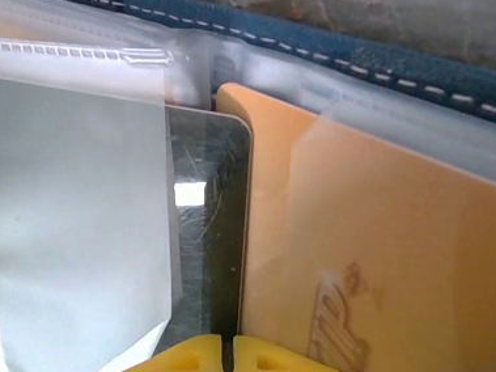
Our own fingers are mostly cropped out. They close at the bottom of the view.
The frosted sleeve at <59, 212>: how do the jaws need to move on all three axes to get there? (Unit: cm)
Left 3.1 centimeters; up 2.6 centimeters; forward 1.0 centimeters.

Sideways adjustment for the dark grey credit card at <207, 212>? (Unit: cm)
Left 0.4 centimeters.

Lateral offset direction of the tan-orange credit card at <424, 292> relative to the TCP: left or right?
Right.

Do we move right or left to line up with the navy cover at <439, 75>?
Right.

